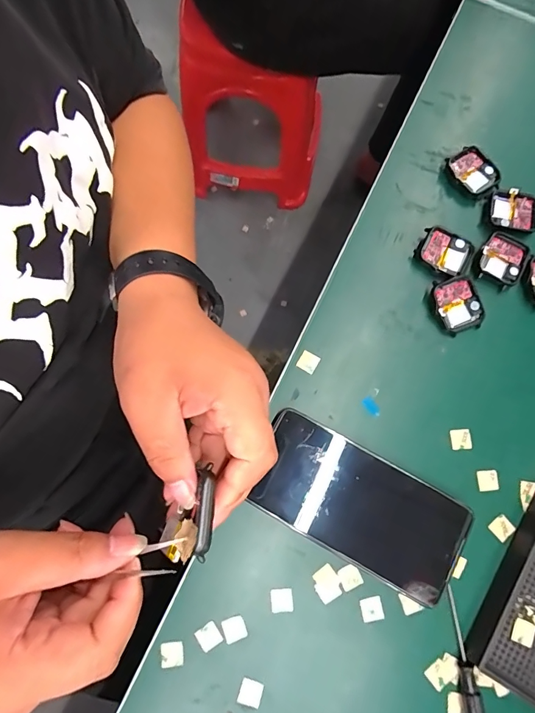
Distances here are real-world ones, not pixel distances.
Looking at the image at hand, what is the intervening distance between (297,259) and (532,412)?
0.912 metres

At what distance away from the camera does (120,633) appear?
0.612ft

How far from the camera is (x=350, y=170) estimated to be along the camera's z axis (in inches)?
44.26

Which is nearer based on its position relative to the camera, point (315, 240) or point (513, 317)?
point (513, 317)

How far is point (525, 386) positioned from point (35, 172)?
1.245ft

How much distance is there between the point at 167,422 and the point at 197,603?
17.0 cm

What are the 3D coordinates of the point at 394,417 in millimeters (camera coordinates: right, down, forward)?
(104, 50, 328)

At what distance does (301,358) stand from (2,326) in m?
0.209

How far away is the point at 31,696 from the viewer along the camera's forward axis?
0.167m

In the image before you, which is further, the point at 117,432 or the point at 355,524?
the point at 117,432

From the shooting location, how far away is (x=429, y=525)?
0.297 meters

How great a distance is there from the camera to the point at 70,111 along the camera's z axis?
0.761 ft

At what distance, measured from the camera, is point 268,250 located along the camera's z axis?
1170 mm

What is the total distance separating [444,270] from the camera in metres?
0.346

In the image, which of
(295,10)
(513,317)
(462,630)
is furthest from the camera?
(295,10)

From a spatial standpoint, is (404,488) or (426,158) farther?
(426,158)

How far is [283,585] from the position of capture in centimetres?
30.0

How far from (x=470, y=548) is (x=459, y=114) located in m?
0.384

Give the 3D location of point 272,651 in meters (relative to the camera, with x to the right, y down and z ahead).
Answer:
(0.003, 0.214, 0.292)

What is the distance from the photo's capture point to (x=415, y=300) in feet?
1.131

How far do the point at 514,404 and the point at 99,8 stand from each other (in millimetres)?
407

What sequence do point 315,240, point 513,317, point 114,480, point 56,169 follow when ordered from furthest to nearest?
point 315,240 > point 114,480 > point 513,317 > point 56,169

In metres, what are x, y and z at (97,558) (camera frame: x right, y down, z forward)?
(-0.087, 0.103, 0.206)
